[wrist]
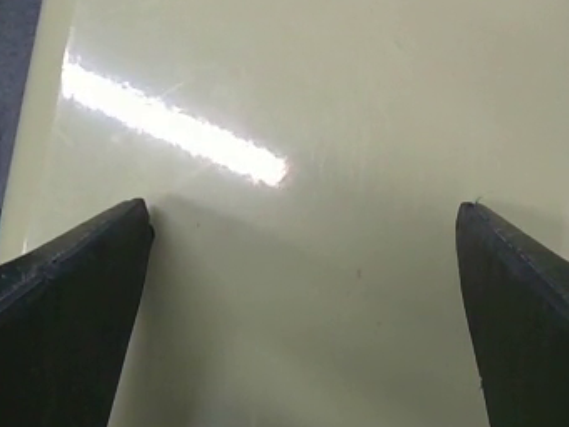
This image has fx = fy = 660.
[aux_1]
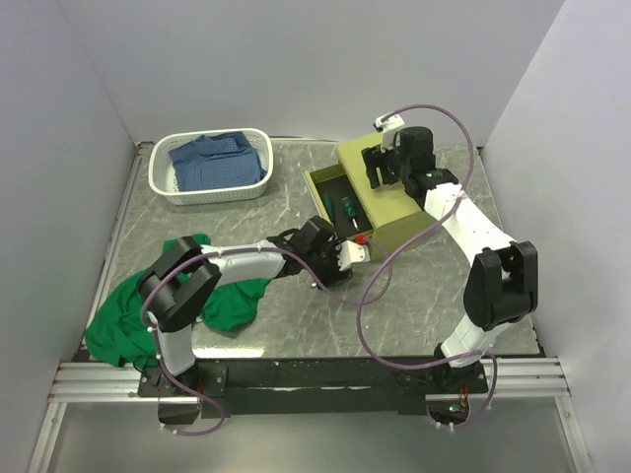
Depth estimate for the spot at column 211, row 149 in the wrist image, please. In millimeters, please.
154
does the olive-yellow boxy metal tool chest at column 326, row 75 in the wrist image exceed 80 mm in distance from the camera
yes
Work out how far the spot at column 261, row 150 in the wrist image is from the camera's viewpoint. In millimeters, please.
154
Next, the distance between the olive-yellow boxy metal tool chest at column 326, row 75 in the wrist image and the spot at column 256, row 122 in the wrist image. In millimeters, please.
20
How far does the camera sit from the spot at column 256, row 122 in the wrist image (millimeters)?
154
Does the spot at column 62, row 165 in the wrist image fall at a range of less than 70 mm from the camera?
no
